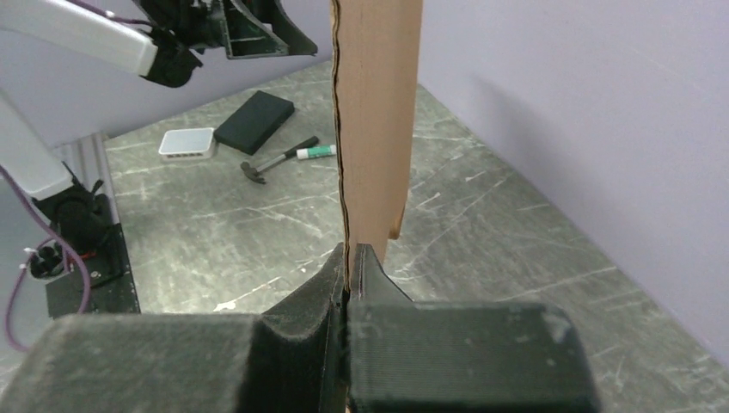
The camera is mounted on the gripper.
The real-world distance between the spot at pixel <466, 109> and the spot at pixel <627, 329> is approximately 50 centimeters.
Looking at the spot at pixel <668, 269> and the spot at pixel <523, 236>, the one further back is the spot at pixel <523, 236>.
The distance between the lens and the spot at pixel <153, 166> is 77 centimeters.
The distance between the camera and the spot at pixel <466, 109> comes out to 80 centimeters.
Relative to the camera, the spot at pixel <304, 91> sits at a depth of 90 centimeters.
